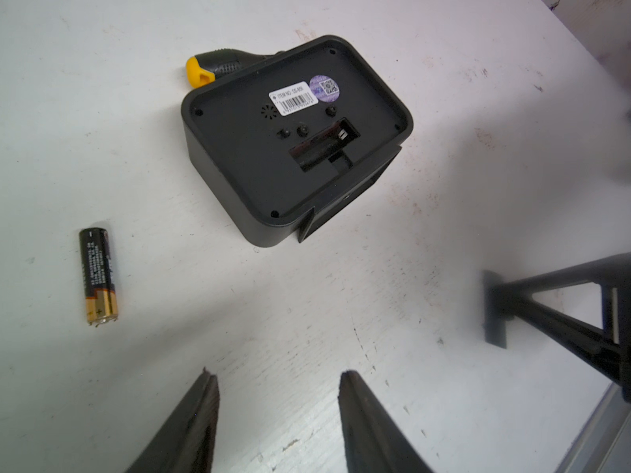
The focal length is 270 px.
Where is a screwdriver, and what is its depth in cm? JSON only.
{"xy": [208, 66], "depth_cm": 19.1}
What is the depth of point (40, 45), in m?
0.192
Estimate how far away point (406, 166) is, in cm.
23.6
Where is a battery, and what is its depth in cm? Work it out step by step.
Pixel: (95, 242)
Endpoints: (94, 227), (103, 323)
Apparent size = √((103 - 94)² + (323 - 227)²) = 96 px
Real size ≈ 5.0 cm
Depth = focal length × real size / apparent size = 270 × 5.0 / 96 = 14.1 cm
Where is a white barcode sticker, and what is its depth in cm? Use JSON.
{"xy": [295, 97], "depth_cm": 18.4}
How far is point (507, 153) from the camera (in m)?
0.275
